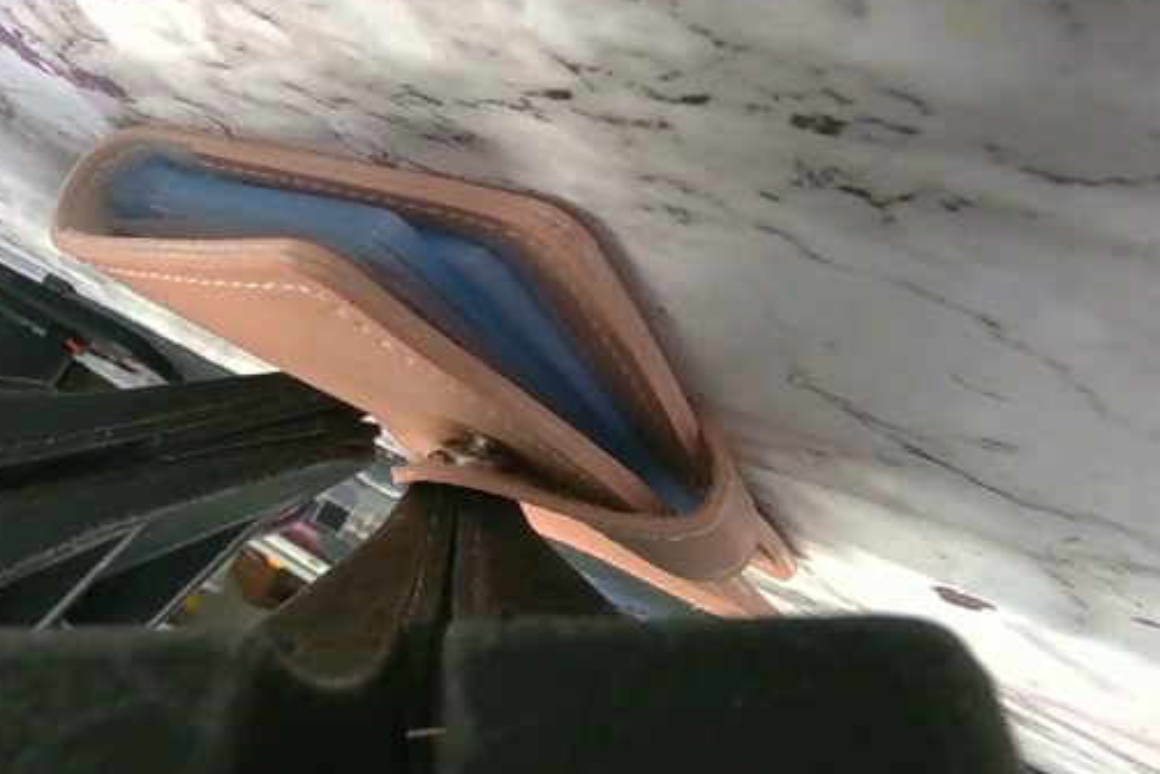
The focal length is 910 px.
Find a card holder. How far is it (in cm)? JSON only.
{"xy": [303, 303], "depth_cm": 9.0}
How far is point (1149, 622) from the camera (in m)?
0.102
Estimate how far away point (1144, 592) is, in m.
0.095
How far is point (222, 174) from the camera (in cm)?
10.9
